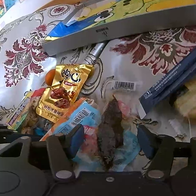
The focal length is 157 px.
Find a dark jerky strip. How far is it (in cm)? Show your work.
Position in the image: (109, 129)
Opposite edges: (97, 133), (123, 133)
Size in pixels = 123 - 97 = 26 px
Actual size: about 2.5 cm
Depth = focal length * actual size / size in pixels = 157 * 2.5 / 26 = 15.1 cm
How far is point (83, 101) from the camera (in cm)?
19.3
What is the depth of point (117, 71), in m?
0.226
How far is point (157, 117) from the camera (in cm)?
17.0
